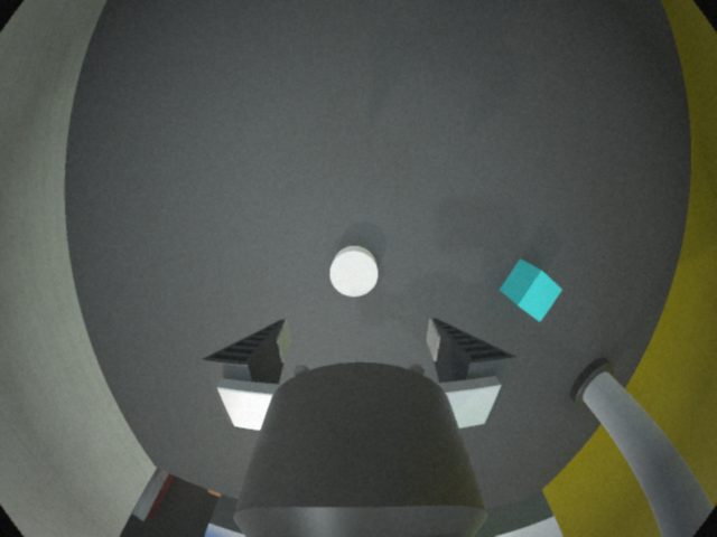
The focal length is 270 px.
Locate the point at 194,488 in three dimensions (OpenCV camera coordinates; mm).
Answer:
(-1313, 1761, 1322)

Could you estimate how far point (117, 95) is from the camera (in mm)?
180

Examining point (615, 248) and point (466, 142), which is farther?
point (615, 248)

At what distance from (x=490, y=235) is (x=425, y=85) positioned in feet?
0.496

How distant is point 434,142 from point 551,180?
0.436 ft

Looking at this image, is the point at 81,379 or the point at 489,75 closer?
the point at 489,75

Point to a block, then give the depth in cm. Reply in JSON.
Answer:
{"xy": [531, 289], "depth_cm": 20.6}

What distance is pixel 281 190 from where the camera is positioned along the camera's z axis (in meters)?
0.222

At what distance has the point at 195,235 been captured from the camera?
0.234 meters

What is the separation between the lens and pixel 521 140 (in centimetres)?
20.2

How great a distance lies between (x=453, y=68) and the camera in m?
0.185

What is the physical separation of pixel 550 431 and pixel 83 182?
0.842 metres

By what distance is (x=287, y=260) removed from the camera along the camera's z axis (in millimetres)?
241

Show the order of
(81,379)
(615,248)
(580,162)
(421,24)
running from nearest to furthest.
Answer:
(421,24) → (580,162) → (615,248) → (81,379)

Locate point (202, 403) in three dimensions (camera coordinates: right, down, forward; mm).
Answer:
(-227, 196, 307)

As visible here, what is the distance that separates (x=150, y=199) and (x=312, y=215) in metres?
0.188

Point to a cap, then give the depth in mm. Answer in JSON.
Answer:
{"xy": [354, 271], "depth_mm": 222}

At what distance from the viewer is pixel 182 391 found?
0.302m

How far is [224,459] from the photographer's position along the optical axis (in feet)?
1.160
